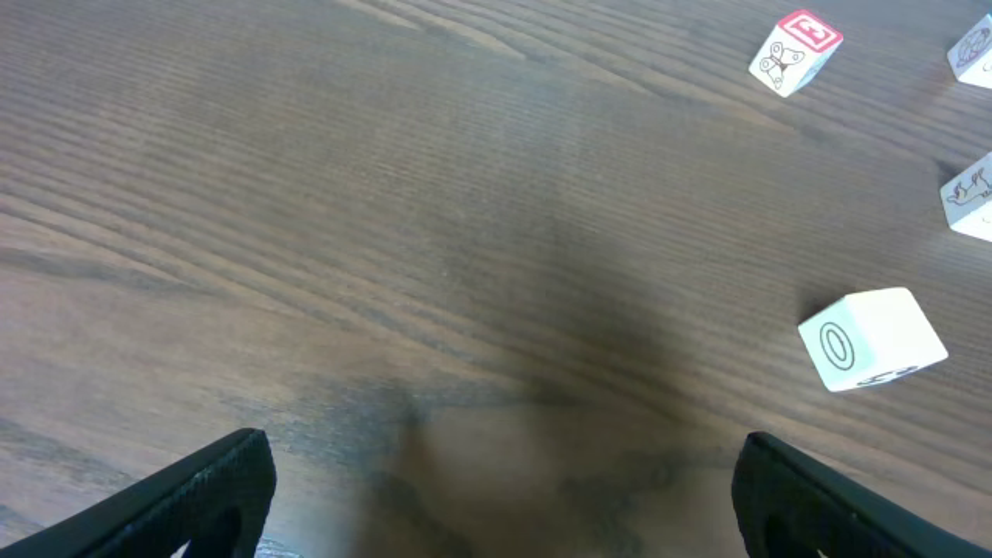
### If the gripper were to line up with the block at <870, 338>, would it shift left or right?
right

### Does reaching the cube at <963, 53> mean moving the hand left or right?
right

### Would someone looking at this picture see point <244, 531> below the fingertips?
yes

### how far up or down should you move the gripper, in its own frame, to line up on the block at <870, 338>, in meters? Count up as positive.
-0.03

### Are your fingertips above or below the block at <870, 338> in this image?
below

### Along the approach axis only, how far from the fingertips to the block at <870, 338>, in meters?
0.08

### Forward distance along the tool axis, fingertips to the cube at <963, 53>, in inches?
11

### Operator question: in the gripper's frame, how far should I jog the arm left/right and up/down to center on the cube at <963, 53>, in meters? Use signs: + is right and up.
(0.30, 0.06)

